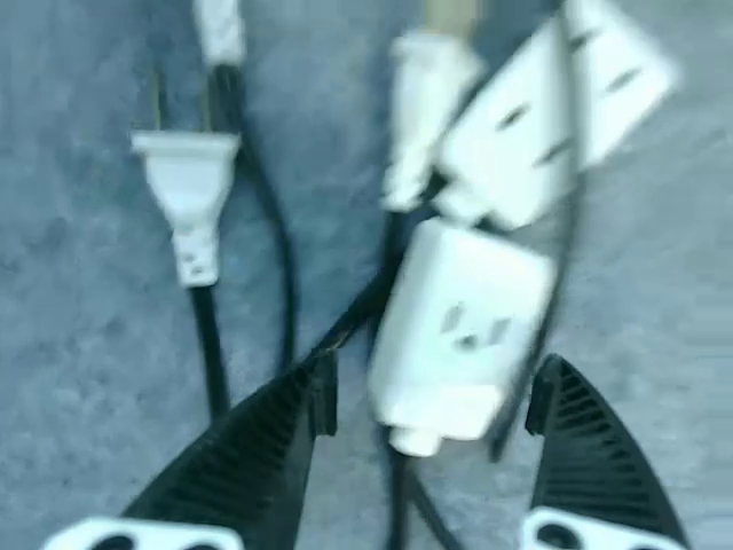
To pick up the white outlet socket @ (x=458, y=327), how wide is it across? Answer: about 0.034 metres
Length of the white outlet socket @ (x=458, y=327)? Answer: about 0.056 metres
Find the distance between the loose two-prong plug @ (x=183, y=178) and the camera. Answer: about 0.124 metres
